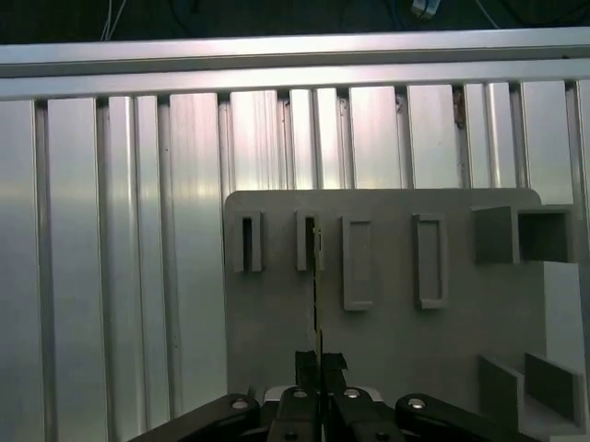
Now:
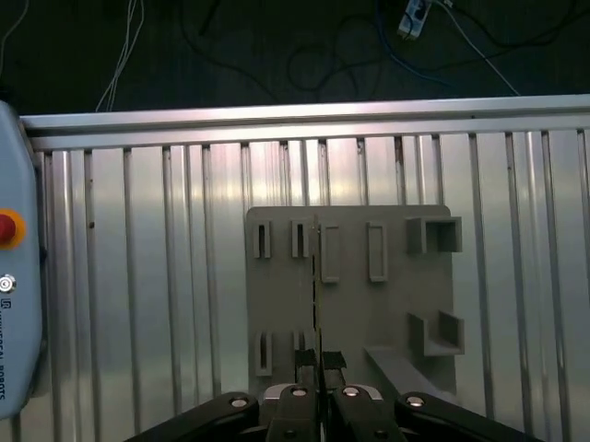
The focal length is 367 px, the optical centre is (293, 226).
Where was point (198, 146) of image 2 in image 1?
[151, 98]
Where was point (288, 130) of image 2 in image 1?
[290, 74]
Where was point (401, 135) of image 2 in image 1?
[462, 83]
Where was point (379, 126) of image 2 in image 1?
[429, 69]
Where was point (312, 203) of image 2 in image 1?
[326, 185]
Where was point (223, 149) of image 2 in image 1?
[190, 103]
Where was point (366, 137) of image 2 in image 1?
[409, 85]
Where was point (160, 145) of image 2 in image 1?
[93, 97]
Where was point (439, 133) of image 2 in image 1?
[520, 81]
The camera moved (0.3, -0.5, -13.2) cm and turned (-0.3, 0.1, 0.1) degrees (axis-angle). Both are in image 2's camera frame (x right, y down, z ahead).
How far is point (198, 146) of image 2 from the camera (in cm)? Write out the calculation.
In image 1: (151, 98)
Lens distortion: small
Without the rotation = (151, 98) rotated by (0.3, -0.1, -0.1) degrees = (150, 96)
Disparity in y = 96 - 146 = -50 px
Pixels from centre = 96 - 226 = -130 px
Depth = (focal length * move down - pixels from centre * move ahead) / disparity = (367 * (-0.5) - (-130) * (-13.2)) / (-50) = (-183.5 - 1716) / (-50) = -1899.5 / (-50) = 38.0 cm
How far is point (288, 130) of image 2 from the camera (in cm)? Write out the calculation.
In image 1: (290, 74)
Lens distortion: small
Without the rotation = (290, 74) rotated by (0.3, -0.1, -0.1) degrees = (289, 72)
Disparity in y = 72 - 130 = -58 px
Pixels from centre = 72 - 226 = -154 px
Depth = (focal length * move down - pixels from centre * move ahead) / disparity = (367 * (-0.5) - (-154) * (-13.2)) / (-58) = (-183.5 - 2032.8) / (-58) = -2216.3 / (-58) = 38.2 cm
